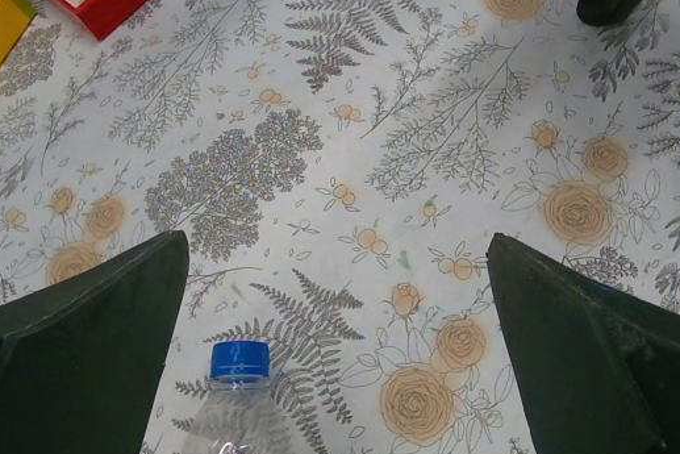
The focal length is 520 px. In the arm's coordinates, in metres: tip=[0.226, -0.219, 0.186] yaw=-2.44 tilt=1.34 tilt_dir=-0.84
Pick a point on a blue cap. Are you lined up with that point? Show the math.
Blue cap: at (232, 357)
Going straight down, the gripper lands at: (377, 341)
Gap right in the image ≈ -0.071 m
Gap up in the image ≈ -0.014 m
Image right, in the arm's axes = (cos(yaw), sin(yaw)) = (cos(-2.44), sin(-2.44)) = (-0.764, -0.645)
Image up, in the arm's axes = (-sin(yaw), cos(yaw)) = (0.645, -0.764)
Move = gap right × image right + gap up × image up = -0.071 × (-0.764, -0.645) + (-0.014) × (0.645, -0.764) = (0.045, 0.056) m
New position = tip + move = (0.226, -0.219) + (0.045, 0.056) = (0.271, -0.163) m
Length of the move = √(0.045² + 0.056²) = 0.072 m
Lined up (within 0.02 m)? 0.072 ≥ 0.02, so no
